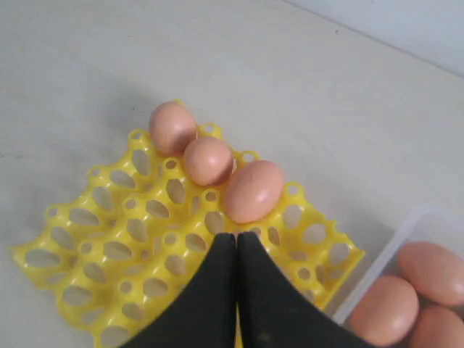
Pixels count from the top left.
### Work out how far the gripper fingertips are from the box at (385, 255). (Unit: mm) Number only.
203

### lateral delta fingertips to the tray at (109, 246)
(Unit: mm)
103 left

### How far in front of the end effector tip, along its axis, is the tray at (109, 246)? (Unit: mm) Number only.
161

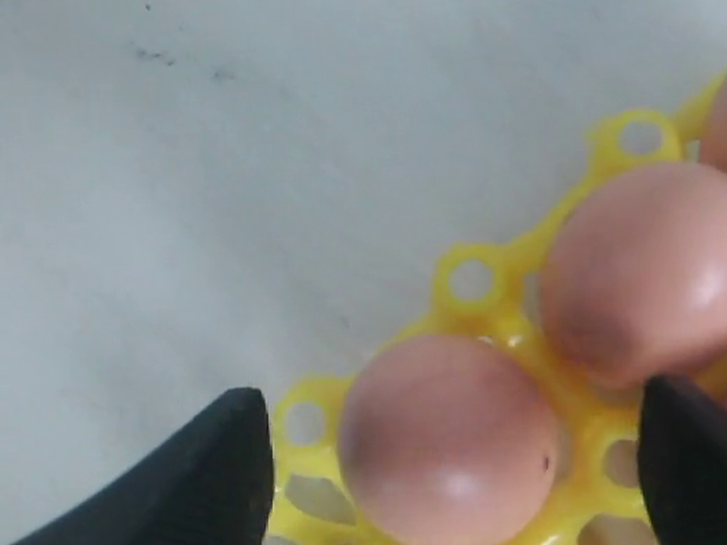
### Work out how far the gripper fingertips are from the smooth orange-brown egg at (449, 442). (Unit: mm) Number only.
3

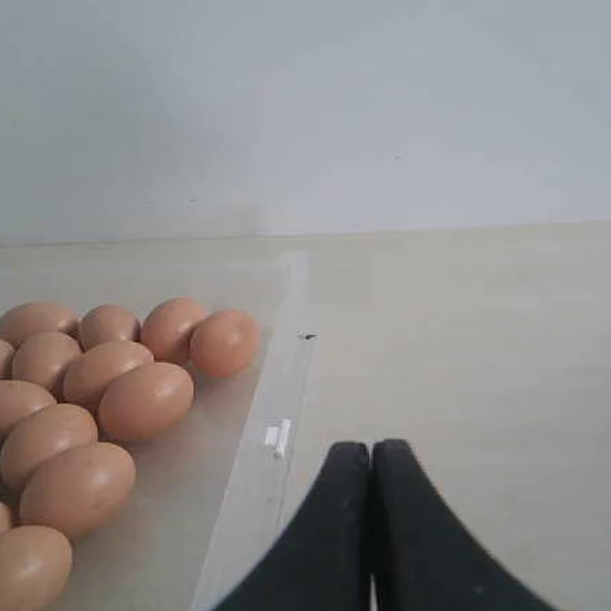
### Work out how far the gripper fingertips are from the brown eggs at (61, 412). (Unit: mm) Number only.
309

